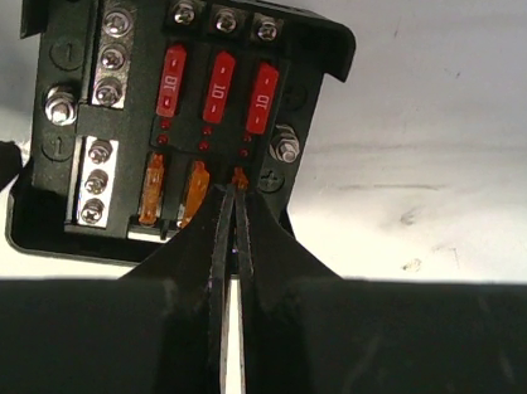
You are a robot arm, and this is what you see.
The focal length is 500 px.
Operator question: is the fuse box near [178, 122] to the gripper's left in this view?
yes
The fuse box near [178, 122] — depth?
around 14.7 cm
